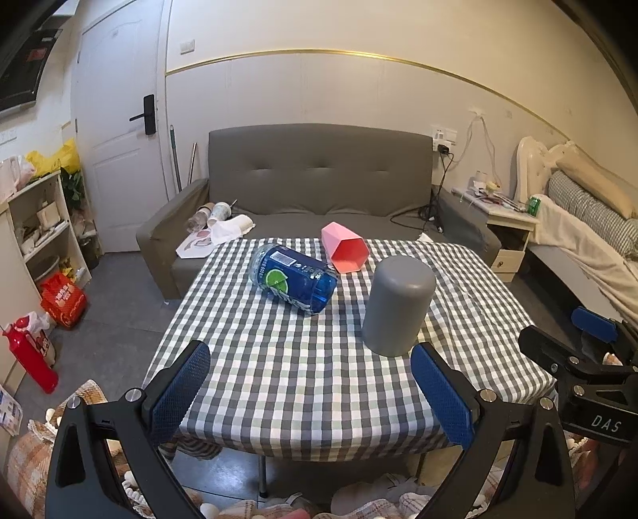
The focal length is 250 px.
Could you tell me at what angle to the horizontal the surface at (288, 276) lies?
approximately 55 deg
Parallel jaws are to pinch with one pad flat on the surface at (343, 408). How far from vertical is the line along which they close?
approximately 0 deg
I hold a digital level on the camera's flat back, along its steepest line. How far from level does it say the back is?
approximately 59 deg
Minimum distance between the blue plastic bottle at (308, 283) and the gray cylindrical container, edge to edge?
approximately 63 mm
